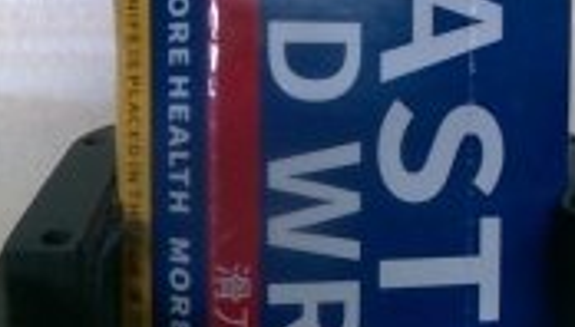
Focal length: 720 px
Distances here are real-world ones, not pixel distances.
Question: Distance from the spot at (460, 51) to the spot at (351, 246)? Answer in a sentence.
Answer: distance from the spot at (351, 246) to the spot at (460, 51) is roughly 2.4 cm

Question: What's the z-distance of the spot at (351, 246) from the camera? Answer in a sentence.
Answer: Along the camera's viewing axis, the spot at (351, 246) is 7.8 cm out.

Question: Looking at this photo, what's the depth of the spot at (246, 21)? Tell me briefly.
Answer: The depth of the spot at (246, 21) is 7.4 cm.

Question: Estimate how far from the lens the spot at (460, 51) is. Answer in a sentence.
Answer: The spot at (460, 51) appears at a camera distance of 7.8 cm.

